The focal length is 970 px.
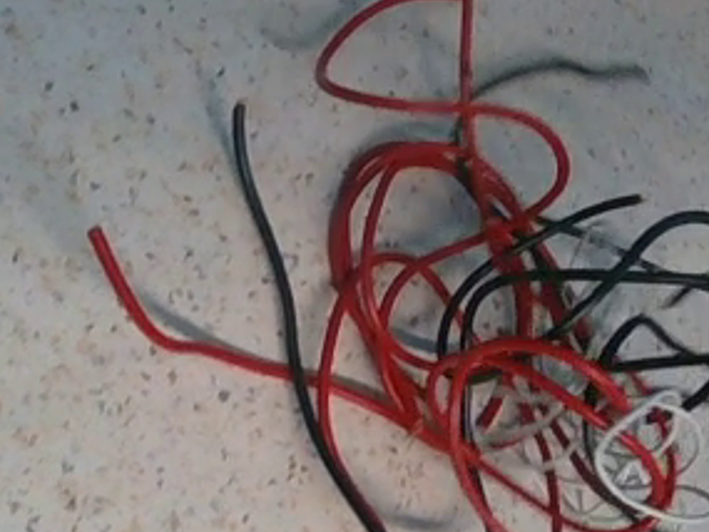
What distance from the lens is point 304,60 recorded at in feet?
0.923

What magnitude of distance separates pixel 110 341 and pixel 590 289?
0.187 m

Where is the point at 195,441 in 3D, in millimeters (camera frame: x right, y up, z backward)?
(-39, -43, -236)

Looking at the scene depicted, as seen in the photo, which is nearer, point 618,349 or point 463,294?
point 463,294

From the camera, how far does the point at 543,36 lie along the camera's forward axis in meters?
0.359

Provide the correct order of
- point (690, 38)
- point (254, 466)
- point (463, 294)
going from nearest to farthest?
point (254, 466)
point (463, 294)
point (690, 38)

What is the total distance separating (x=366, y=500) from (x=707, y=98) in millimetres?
260

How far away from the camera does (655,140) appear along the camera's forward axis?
0.397 m

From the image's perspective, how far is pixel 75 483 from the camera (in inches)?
8.40

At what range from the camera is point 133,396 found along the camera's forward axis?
0.744ft

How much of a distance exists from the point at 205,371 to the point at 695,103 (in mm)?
275

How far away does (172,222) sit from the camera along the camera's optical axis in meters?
0.243

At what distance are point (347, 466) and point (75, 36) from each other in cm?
13.2

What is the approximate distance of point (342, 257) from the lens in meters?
0.273

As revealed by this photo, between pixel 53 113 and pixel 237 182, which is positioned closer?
pixel 53 113

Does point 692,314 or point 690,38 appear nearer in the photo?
point 692,314

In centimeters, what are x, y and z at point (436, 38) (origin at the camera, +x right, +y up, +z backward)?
(2.6, 7.3, -32.1)

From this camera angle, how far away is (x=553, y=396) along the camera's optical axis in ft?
0.941

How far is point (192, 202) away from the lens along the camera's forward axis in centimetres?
24.8

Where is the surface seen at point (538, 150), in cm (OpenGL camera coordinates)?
(6.4, 4.0, -34.6)

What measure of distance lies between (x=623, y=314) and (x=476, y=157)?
94 mm

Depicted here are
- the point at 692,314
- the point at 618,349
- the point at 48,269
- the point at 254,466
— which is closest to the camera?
the point at 48,269
